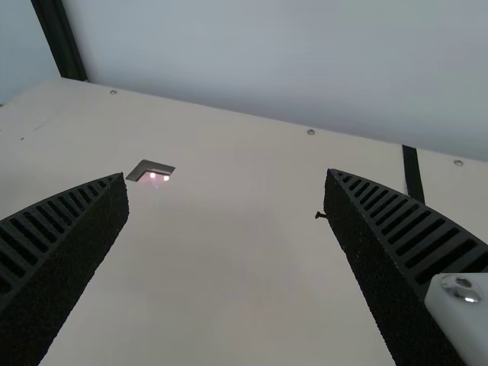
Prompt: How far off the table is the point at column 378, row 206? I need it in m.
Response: 0.255 m

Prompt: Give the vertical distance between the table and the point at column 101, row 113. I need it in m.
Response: 0.000 m

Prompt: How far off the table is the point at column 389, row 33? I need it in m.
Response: 0.170 m

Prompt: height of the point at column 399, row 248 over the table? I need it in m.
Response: 0.258 m

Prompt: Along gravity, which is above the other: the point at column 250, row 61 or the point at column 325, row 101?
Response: the point at column 250, row 61

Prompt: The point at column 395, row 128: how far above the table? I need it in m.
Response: 0.000 m

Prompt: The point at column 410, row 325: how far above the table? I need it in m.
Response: 0.254 m

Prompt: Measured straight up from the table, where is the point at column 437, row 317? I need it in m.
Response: 0.264 m

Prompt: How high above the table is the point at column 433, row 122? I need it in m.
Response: 0.030 m

